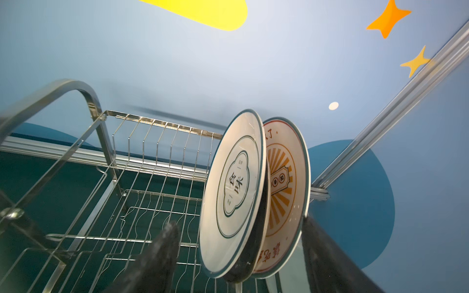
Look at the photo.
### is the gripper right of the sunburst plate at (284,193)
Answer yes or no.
No.

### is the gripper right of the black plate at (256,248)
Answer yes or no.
No.

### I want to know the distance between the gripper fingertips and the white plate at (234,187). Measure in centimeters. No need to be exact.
16 cm.

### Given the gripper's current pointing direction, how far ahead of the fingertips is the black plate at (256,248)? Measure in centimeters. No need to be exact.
4 cm.

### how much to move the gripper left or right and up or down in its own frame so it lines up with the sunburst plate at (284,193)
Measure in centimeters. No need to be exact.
6 cm right, 6 cm down.

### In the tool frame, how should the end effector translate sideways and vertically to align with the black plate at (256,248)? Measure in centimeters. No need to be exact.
2 cm right, 8 cm down.

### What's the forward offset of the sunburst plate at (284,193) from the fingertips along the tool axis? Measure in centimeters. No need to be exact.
10 cm.

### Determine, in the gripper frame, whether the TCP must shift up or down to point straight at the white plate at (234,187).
Down.

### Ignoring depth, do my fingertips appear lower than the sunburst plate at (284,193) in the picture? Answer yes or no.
Yes.

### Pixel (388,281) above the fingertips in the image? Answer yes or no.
No.

